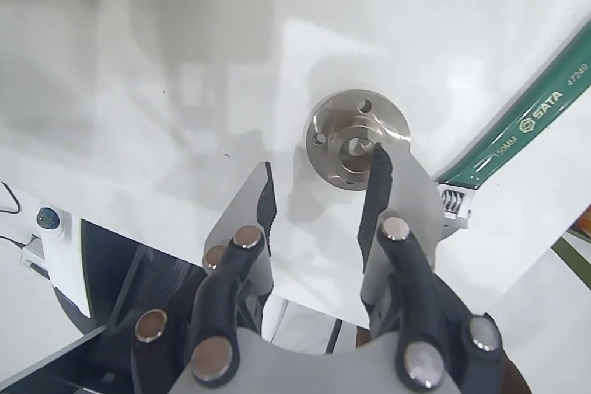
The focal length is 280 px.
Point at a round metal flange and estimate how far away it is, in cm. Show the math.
Pixel: (359, 136)
Endpoints: (315, 171), (389, 101)
Span in pixels = √((389 - 315)² + (171 - 101)²) = 102 px
True span ≈ 5.6 cm
Depth = focal length · true span / span in pixels = 280 · 5.6 / 102 = 15.4 cm
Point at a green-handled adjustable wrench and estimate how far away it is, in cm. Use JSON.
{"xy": [539, 115], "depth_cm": 13.1}
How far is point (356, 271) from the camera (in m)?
0.20
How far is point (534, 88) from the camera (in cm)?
13.0
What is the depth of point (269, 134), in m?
0.16
